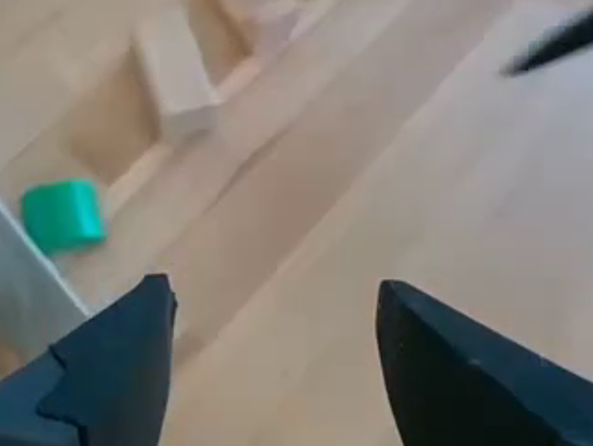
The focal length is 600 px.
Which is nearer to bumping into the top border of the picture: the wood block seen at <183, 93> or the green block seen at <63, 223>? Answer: The wood block
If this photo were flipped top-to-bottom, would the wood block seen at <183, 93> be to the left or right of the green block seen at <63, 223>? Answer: Right
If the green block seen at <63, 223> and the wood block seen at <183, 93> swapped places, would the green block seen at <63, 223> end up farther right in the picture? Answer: Yes
